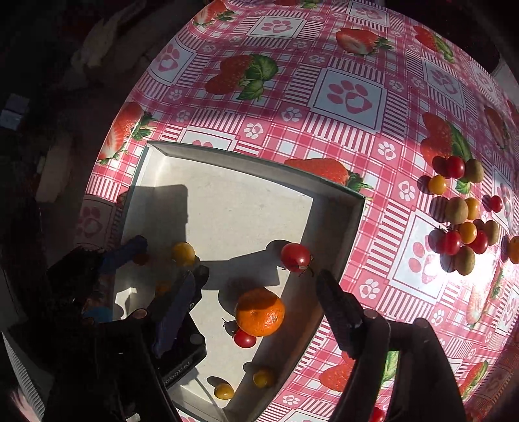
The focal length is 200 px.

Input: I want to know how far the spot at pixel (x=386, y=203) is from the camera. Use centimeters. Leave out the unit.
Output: 14.7
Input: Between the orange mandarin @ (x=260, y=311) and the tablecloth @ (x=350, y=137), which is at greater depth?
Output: tablecloth
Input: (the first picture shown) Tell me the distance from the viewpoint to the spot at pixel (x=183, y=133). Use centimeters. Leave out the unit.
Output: 20.8
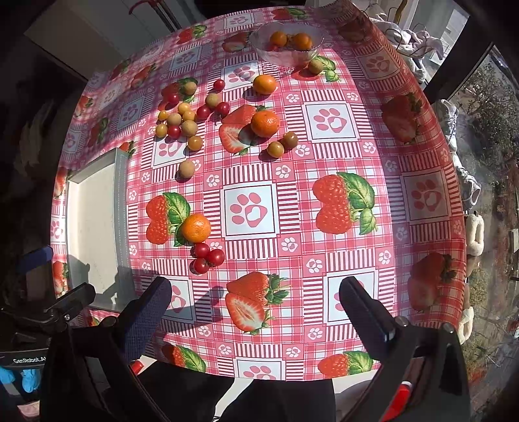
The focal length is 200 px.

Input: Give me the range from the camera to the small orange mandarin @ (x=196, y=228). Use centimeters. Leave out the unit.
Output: 24.2
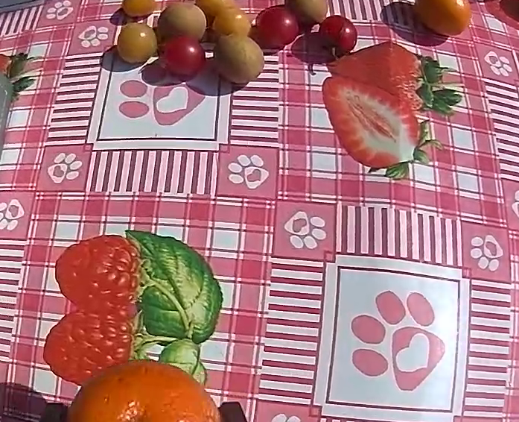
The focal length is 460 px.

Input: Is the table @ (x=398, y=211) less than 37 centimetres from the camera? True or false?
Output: true
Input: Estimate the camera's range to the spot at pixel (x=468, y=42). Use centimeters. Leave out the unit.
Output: 26.3
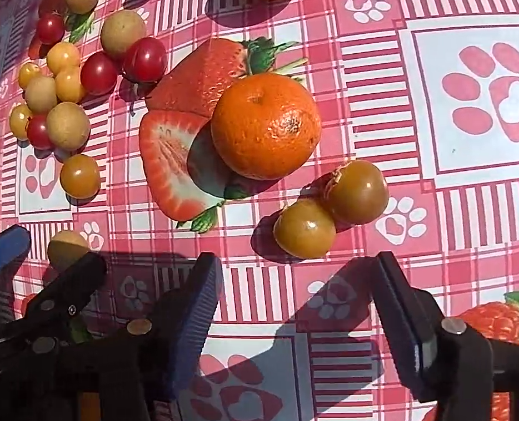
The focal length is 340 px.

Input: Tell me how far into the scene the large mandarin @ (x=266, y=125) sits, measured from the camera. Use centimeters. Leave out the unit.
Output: 10.7
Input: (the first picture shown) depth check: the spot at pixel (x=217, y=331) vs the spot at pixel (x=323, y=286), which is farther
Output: spot at pixel (x=217, y=331)
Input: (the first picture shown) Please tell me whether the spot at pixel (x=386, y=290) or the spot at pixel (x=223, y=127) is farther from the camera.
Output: spot at pixel (x=223, y=127)
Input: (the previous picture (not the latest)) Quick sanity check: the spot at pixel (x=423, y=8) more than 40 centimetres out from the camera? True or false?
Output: false
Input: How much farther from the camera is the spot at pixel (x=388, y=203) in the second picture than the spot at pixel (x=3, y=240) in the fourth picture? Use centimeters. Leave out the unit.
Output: 5.5
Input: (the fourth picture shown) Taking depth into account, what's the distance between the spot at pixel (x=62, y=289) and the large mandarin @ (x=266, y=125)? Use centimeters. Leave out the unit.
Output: 11.3
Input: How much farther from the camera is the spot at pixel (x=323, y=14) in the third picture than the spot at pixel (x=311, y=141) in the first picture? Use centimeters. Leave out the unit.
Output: 8.2
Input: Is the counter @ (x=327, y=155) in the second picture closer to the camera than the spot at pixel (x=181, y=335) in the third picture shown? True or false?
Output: false
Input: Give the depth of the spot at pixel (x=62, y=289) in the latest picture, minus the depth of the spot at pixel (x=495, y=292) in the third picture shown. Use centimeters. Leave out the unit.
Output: -8.1
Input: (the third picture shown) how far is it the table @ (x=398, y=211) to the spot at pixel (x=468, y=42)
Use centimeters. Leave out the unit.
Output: 13.7
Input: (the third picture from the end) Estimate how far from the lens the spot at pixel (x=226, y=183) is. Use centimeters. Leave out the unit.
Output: 27.0
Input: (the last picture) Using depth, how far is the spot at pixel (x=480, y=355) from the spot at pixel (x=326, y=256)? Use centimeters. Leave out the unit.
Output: 7.7
